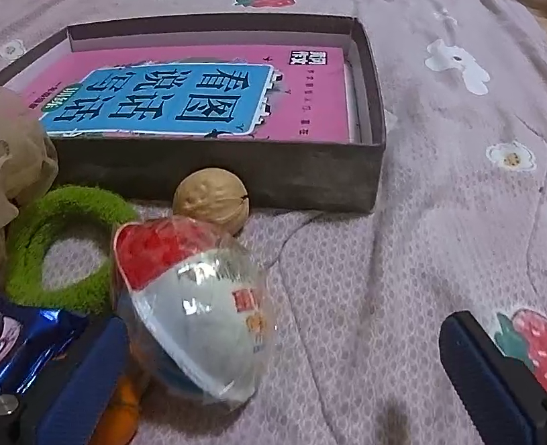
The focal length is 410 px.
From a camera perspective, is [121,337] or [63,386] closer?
[63,386]

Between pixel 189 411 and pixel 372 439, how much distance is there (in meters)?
0.063

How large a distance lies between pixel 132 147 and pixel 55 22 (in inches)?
15.43

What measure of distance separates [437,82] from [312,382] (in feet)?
0.860

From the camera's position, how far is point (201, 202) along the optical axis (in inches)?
6.81

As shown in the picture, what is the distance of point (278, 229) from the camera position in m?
0.191

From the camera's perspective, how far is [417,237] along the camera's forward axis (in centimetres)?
17.8

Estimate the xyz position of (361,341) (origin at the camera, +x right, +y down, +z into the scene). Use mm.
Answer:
(33, 45, 148)

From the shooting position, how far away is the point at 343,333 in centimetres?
15.2

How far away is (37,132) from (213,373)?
0.138 m

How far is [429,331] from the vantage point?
0.147 m

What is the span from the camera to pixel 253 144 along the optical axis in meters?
0.180

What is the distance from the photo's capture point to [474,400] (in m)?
0.087

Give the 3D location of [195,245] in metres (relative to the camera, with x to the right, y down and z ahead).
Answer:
(-0.024, 0.007, 0.127)

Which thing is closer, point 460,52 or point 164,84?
point 164,84

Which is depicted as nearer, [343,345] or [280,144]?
[343,345]

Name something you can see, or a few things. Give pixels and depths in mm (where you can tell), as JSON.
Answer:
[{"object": "shallow grey box", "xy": [313, 177], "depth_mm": 189}, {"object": "green ring", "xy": [61, 240]}]

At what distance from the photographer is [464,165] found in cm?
23.0
